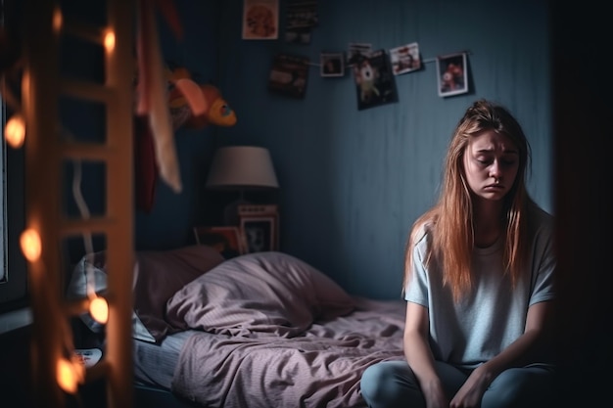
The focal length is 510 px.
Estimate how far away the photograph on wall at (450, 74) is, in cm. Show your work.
Edges: (453, 53), (453, 95)
True span: about 17.7 cm
Apparent span = 95 - 53 = 42 px
Depth = focal length * true span / apparent span = 510 * 17.7 / 42 = 214.9 cm
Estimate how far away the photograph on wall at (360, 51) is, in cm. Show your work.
Edges: (347, 51), (372, 51)
True span: about 11.0 cm
Apparent span = 372 - 347 = 25 px
Depth = focal length * true span / apparent span = 510 * 11.0 / 25 = 224.4 cm
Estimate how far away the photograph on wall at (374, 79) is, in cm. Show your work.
Edges: (371, 51), (382, 104)
True span: about 24.1 cm
Apparent span = sqrt((382 - 371)^2 + (104 - 51)^2) = 54 px
Depth = focal length * true span / apparent span = 510 * 24.1 / 54 = 227.6 cm
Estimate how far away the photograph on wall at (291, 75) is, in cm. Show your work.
Edges: (294, 55), (286, 95)
True span: about 19.1 cm
Apparent span = sqrt((294 - 286)^2 + (95 - 55)^2) = 41 px
Depth = focal length * true span / apparent span = 510 * 19.1 / 41 = 237.6 cm
